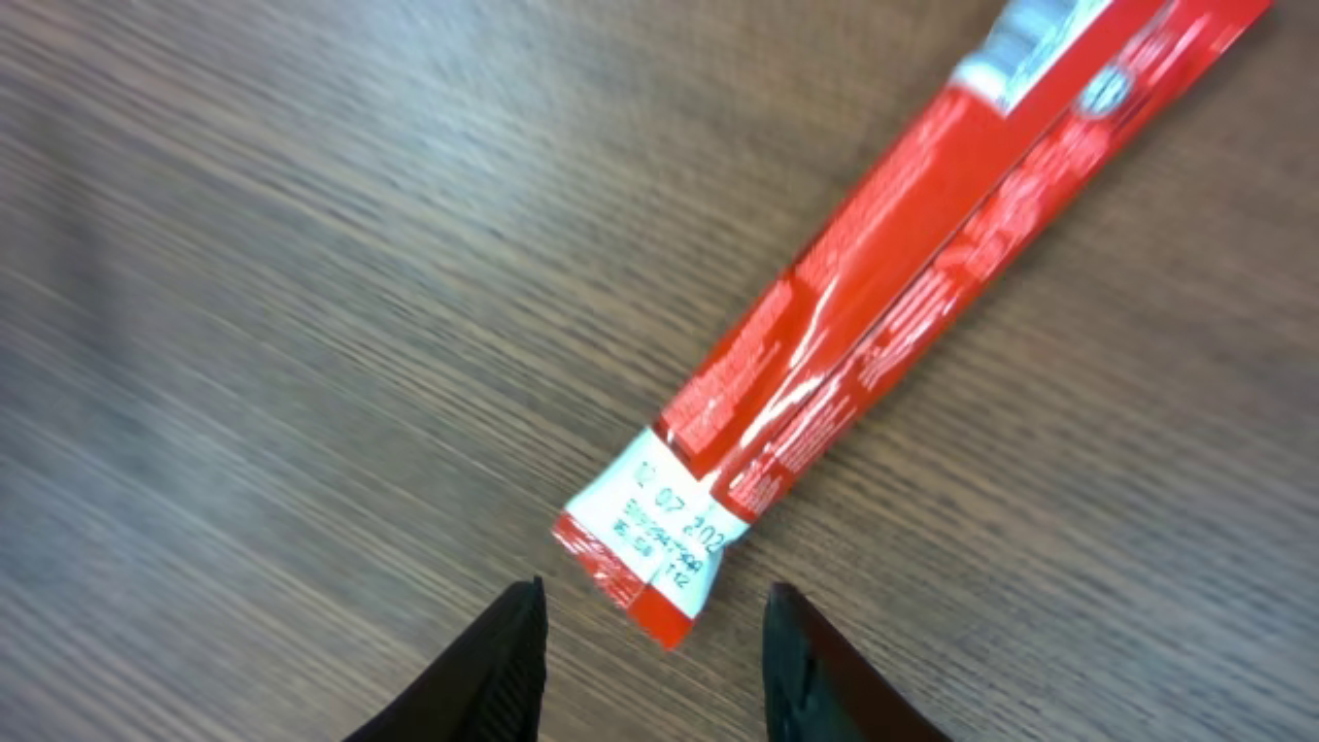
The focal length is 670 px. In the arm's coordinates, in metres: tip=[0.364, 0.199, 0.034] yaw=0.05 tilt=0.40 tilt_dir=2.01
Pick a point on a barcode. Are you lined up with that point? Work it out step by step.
Barcode: pixel (1027, 42)
Where the gripper would land: (675, 556)
Gap right in the image ≈ 0.058 m
Gap up in the image ≈ 0.090 m
Image right, in the arm's axes = (cos(yaw), sin(yaw)) = (cos(0.05), sin(0.05)) = (0.999, 0.050)
Image up, in the arm's axes = (-sin(yaw), cos(yaw)) = (-0.050, 0.999)
Move = gap right × image right + gap up × image up = 0.058 × (0.999, 0.050) + 0.090 × (-0.050, 0.999) = (0.053, 0.093) m
Target = tip + move = (0.364, 0.199) + (0.053, 0.093) = (0.417, 0.292) m
Distance to move = √(0.053² + 0.093²) = 0.107 m
Lined up (within 0.02 m)? 0.107 ≥ 0.02, so no
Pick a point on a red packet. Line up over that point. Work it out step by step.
Red packet: pixel (1083, 62)
Where the gripper would land: (675, 556)
Gap right in the image ≈ 0.066 m
Gap up in the image ≈ 0.086 m
Image right, in the arm's axes = (cos(yaw), sin(yaw)) = (cos(0.05), sin(0.05)) = (0.999, 0.050)
Image up, in the arm's axes = (-sin(yaw), cos(yaw)) = (-0.050, 0.999)
Move = gap right × image right + gap up × image up = 0.066 × (0.999, 0.050) + 0.086 × (-0.050, 0.999) = (0.062, 0.089) m
Target = tip + move = (0.364, 0.199) + (0.062, 0.089) = (0.426, 0.288) m
Distance to move = √(0.062² + 0.089²) = 0.108 m
Lined up before the move (within 0.02 m)? 0.108 ≥ 0.02, so no
